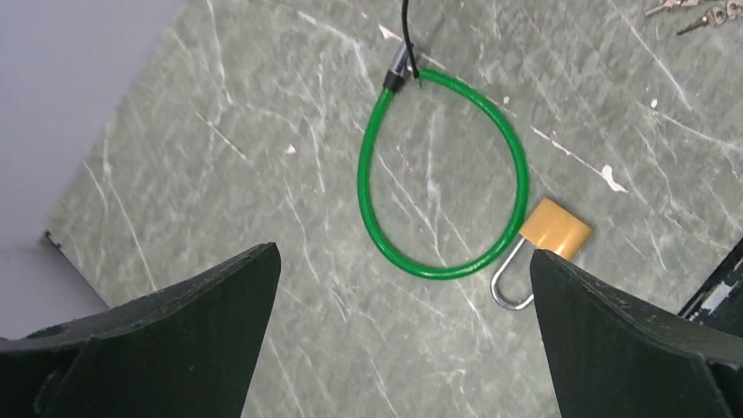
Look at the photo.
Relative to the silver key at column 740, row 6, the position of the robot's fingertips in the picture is lower.
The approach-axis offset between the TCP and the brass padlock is 16.8 cm.
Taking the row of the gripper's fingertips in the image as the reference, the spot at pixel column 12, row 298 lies below it.
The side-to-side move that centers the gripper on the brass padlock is 13.1 cm to the right.
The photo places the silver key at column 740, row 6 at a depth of 40.4 cm.
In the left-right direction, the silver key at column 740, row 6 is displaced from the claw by 30.1 cm to the right.
